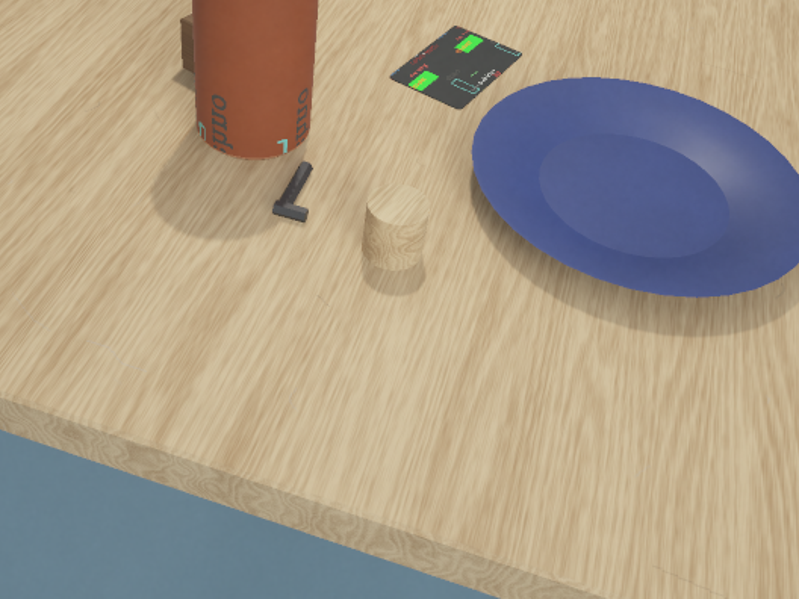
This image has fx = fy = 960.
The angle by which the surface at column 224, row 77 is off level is 90°.
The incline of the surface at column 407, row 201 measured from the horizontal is 0°.
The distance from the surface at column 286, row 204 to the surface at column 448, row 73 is 176 mm.
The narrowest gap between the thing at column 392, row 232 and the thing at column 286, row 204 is 33 mm.
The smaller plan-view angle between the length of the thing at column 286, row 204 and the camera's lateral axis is 74°.
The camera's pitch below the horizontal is 46°.
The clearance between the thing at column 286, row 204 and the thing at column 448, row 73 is 108 mm.
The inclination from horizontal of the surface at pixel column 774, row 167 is 17°.
